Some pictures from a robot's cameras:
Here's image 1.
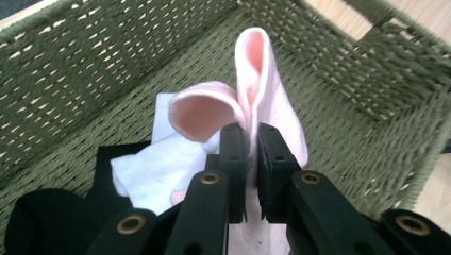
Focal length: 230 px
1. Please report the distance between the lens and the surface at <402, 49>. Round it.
0.21 metres
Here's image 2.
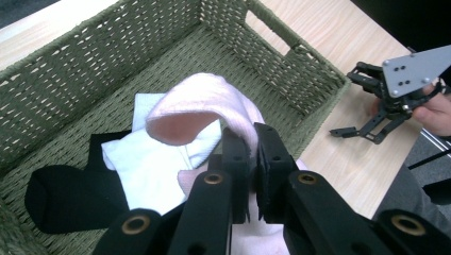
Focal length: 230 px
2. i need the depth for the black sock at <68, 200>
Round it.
0.27 metres
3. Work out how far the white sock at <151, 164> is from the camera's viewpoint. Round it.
0.29 metres
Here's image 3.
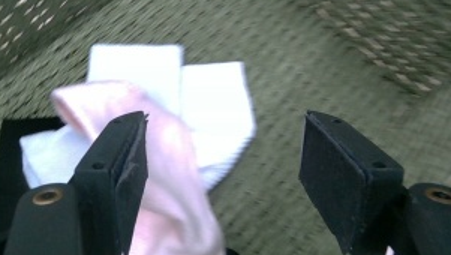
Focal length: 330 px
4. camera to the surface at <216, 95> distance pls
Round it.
0.24 metres
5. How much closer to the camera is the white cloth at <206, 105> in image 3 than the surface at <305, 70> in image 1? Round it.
0.06 metres
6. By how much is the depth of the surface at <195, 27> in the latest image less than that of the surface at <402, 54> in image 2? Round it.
0.22 metres
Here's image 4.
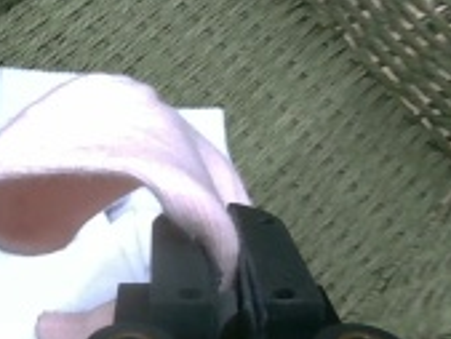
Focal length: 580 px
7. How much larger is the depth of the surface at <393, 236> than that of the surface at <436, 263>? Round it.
0.05 metres
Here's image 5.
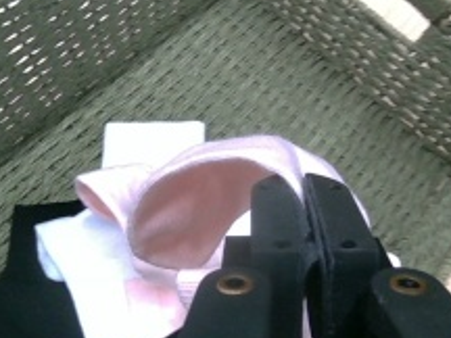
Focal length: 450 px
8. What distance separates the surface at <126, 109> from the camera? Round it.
0.34 metres
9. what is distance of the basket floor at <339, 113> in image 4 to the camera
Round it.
0.34 metres
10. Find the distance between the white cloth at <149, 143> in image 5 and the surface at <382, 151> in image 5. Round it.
0.18 metres
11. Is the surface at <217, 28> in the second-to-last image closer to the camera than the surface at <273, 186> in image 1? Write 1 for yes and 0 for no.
0
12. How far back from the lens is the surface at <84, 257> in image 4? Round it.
0.24 metres
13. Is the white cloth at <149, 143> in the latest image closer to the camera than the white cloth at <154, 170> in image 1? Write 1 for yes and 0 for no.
0
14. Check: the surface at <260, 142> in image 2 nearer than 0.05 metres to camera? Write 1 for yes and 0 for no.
0
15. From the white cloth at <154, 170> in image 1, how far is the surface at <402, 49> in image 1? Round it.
0.25 metres
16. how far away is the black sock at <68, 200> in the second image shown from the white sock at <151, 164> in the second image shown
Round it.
0.10 metres
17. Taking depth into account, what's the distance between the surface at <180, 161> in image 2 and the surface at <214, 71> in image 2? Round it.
0.16 metres
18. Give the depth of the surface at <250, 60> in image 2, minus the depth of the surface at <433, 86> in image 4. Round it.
0.05 metres
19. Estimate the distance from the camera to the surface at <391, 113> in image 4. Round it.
0.35 metres
